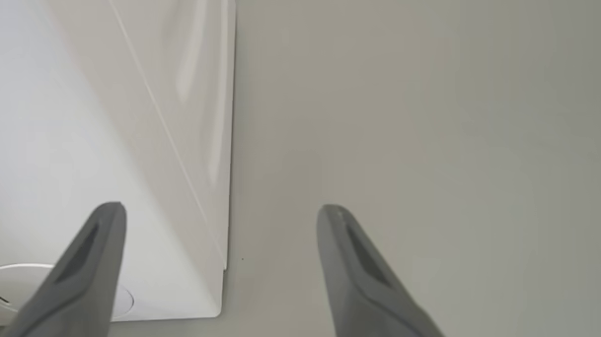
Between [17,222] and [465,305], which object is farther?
[465,305]

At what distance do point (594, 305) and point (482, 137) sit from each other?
0.15 meters

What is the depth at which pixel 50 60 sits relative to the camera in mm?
142

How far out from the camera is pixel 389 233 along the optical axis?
0.39m

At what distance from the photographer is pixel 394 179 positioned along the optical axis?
419 millimetres

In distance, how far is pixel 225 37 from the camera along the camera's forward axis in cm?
47.3

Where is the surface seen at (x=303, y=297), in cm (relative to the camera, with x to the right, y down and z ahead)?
(0.1, 9.4, 36.9)

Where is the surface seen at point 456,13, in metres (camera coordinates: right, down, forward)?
(0.159, -0.161, 0.526)

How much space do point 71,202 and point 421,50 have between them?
39.1 cm

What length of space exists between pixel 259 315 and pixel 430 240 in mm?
138

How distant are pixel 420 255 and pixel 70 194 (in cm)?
26.3

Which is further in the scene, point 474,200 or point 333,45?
point 333,45

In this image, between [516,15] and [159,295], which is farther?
[516,15]

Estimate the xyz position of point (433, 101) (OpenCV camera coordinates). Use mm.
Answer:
(118, -62, 463)

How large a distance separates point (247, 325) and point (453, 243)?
0.531ft

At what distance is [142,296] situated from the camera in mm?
293

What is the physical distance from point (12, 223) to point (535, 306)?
32.7 centimetres

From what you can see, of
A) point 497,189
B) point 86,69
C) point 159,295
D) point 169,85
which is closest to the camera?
point 86,69

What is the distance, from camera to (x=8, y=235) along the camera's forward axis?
22.9cm

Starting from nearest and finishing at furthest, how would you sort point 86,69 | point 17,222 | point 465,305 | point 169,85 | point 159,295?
point 86,69, point 17,222, point 169,85, point 159,295, point 465,305

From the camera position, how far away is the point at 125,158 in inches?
7.44

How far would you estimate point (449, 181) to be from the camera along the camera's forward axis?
41.3 cm

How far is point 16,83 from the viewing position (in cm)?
14.8
